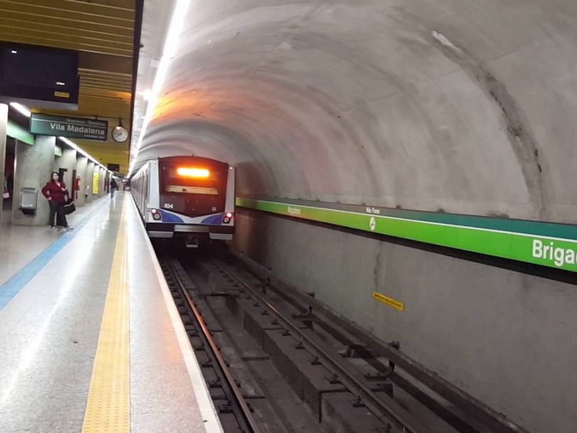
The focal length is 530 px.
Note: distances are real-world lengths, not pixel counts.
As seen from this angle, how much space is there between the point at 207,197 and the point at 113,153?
10071mm

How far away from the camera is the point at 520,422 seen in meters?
4.69

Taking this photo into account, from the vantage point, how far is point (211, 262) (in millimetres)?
15522

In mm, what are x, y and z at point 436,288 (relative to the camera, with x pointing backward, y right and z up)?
(-6275, 1772, -856)

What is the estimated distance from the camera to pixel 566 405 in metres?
4.20

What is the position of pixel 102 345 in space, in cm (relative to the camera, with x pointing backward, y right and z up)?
(-419, -145, -100)

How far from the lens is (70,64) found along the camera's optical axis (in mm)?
5768

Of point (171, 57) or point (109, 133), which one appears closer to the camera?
point (171, 57)

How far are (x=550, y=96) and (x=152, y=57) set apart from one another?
3993 mm

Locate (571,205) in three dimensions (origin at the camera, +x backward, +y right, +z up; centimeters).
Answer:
(-426, 232, 9)

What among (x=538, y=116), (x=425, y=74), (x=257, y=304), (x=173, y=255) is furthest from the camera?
(x=173, y=255)

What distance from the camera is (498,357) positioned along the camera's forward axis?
16.7ft

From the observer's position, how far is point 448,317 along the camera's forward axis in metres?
5.97

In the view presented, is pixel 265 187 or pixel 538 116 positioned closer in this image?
pixel 538 116

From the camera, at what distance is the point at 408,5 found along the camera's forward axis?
14.3ft

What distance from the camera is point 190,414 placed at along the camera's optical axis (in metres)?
2.98

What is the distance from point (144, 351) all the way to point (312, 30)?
11.7ft

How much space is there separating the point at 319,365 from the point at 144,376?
3592 millimetres

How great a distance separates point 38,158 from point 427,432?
12694 mm

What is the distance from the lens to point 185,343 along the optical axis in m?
4.29

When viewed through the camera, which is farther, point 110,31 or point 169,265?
point 169,265

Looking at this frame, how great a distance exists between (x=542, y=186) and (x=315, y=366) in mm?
3597

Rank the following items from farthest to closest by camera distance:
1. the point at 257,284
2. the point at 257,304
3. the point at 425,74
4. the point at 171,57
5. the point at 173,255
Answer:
the point at 173,255
the point at 257,284
the point at 257,304
the point at 171,57
the point at 425,74
